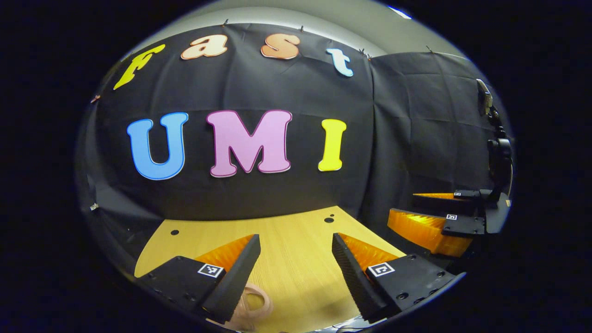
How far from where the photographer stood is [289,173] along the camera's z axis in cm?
72.0

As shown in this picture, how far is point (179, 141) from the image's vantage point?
1.570 feet

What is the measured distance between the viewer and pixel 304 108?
0.659 metres

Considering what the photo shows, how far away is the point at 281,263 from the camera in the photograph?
1.428 feet

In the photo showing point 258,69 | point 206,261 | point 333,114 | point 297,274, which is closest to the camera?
point 206,261

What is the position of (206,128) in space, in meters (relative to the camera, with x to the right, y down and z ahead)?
(-0.389, -0.195, 0.523)

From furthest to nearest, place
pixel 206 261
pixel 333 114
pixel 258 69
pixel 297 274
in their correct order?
pixel 333 114, pixel 258 69, pixel 297 274, pixel 206 261

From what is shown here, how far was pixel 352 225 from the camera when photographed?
675 millimetres

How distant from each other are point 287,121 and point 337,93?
363mm

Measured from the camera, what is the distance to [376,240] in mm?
525

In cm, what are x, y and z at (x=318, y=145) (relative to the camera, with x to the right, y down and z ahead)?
(9.5, -13.3, 73.4)

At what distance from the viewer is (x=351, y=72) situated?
2.373 ft

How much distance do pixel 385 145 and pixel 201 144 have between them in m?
1.037

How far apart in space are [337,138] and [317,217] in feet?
1.608

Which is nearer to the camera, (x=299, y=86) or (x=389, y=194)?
(x=299, y=86)

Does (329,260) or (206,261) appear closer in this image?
(206,261)

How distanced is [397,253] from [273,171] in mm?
697

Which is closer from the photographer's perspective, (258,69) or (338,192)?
(258,69)

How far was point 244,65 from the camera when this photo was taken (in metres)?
0.486

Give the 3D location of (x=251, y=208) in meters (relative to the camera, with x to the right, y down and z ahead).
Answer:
(-0.244, 0.228, 0.716)

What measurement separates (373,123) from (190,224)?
131.2 centimetres

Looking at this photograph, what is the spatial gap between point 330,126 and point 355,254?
0.732m

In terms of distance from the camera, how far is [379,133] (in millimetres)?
879
